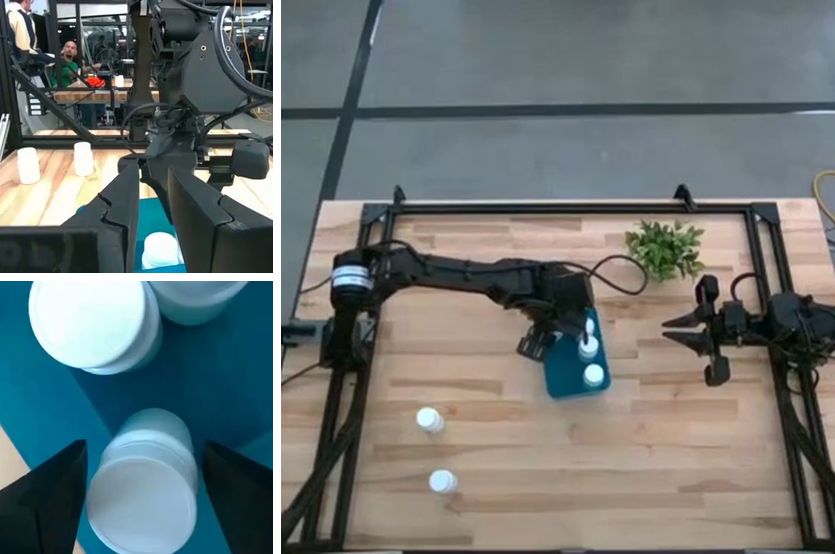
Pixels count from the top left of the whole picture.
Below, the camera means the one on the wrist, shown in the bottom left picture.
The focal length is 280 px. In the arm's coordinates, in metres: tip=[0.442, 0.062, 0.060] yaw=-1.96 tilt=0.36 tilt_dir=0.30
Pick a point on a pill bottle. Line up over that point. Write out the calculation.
Pill bottle: pixel (143, 490)
Spot straight below the gripper: (145, 452)
Error right in the picture ≈ 0.004 m
Error up in the picture ≈ -0.004 m
Picture right, in the arm's axes = (cos(yaw), sin(yaw)) = (cos(-1.96), sin(-1.96)) = (-0.379, -0.925)
Picture up, in the arm's axes = (-sin(yaw), cos(yaw)) = (0.925, -0.379)
Move = error right × picture right + error up × picture up = 0.004 × (-0.379, -0.925) + (-0.004) × (0.925, -0.379) = (-0.005, -0.002) m
New position = tip + move = (0.442, 0.062) + (-0.005, -0.002) = (0.437, 0.060) m
Length of the move = √((-0.005)² + (-0.002)²) = 0.005 m
Already lined up (within 0.02 m)? 0.005 < 0.02, so yes
